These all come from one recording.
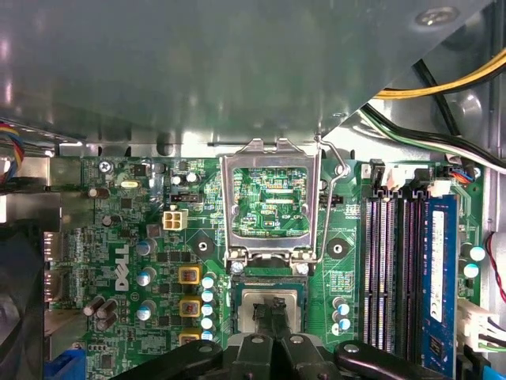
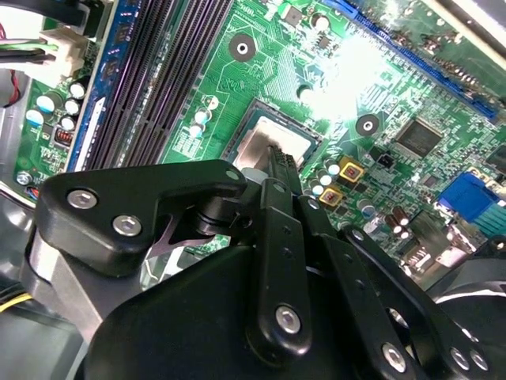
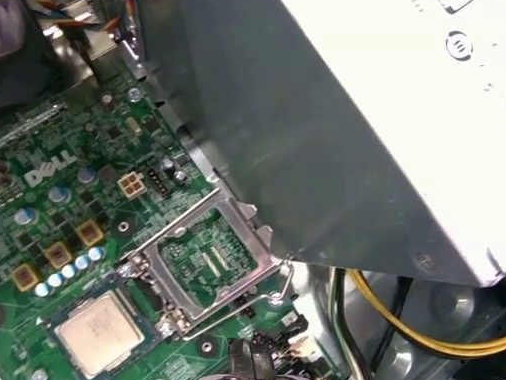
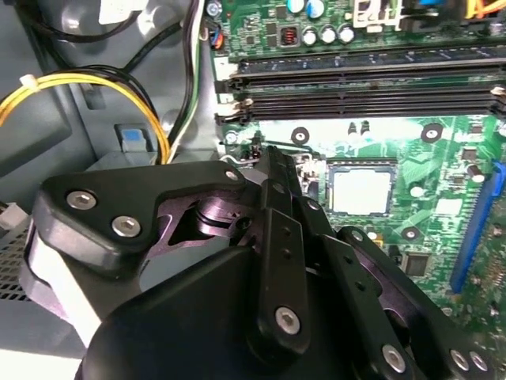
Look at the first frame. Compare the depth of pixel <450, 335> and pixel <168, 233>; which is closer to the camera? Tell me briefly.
That would be pixel <450, 335>.
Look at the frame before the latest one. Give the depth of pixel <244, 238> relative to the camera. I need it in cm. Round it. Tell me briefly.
About 19 cm.
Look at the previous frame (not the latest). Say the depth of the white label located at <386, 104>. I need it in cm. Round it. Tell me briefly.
Close to 8 cm.
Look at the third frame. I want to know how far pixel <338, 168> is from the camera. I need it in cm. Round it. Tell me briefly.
Maybe 10 cm.
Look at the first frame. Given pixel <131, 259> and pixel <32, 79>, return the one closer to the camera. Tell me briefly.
Pixel <32, 79> is closer.
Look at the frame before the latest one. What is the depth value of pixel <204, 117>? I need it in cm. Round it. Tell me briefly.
The depth is 18 cm.
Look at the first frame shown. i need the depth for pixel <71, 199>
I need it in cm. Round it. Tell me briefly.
Somewhere near 16 cm.
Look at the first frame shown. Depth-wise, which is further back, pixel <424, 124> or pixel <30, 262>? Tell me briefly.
The more distant is pixel <424, 124>.
